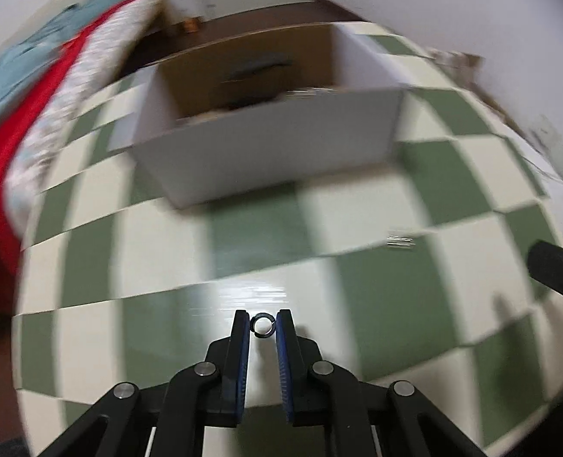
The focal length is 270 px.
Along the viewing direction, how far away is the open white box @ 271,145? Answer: Seen from the camera, the open white box @ 271,145 lies at a depth of 15.2 cm.
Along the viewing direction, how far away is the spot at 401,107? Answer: Seen from the camera, the spot at 401,107 lies at a depth of 13.8 cm.
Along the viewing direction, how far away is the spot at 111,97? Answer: Seen from the camera, the spot at 111,97 lies at a depth of 31.0 cm.
